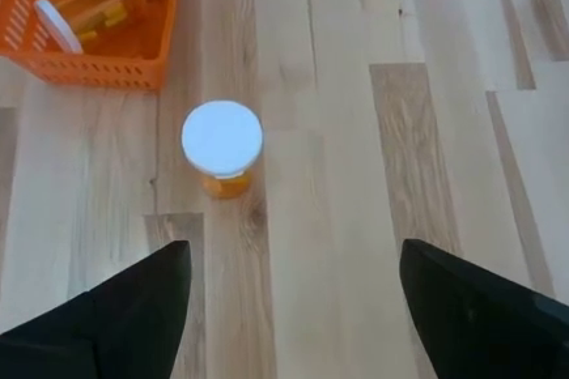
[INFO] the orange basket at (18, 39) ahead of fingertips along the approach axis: 0.205 metres.
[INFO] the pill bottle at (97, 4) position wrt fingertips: Left 0.132 metres / up 0.075 metres / forward 0.240 metres.
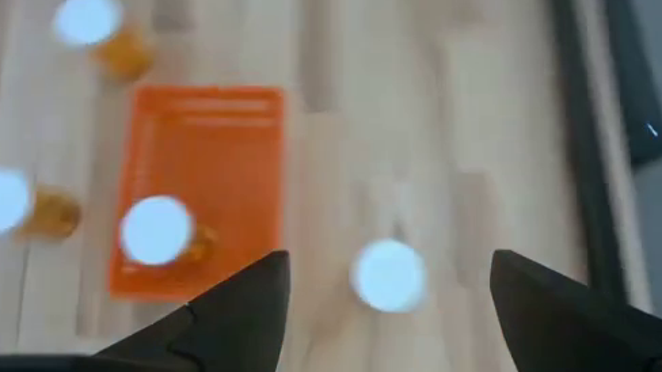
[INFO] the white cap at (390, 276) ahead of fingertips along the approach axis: 0.149 metres.
